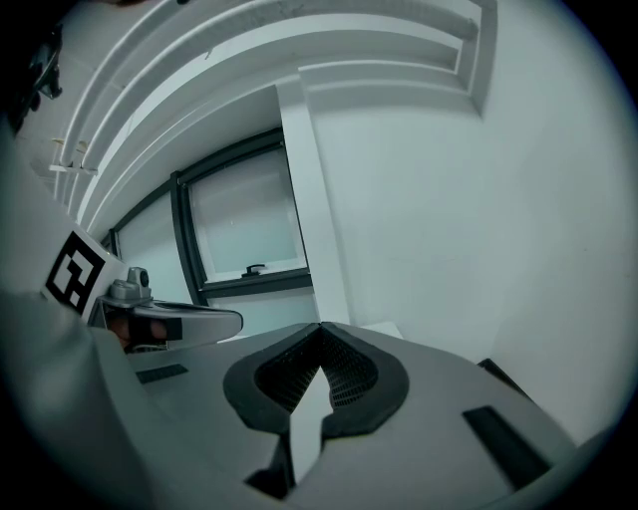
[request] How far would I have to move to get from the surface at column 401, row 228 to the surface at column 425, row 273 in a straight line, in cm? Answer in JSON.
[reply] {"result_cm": 20.3}
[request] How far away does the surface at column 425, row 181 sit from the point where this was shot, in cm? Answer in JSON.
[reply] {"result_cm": 46.0}
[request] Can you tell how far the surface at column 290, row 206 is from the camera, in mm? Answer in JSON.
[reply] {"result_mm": 825}
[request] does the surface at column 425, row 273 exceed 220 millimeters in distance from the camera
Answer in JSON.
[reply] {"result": true}
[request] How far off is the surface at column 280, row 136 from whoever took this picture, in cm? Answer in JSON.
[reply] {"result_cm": 68.1}
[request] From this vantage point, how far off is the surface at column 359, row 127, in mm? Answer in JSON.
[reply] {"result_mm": 453}
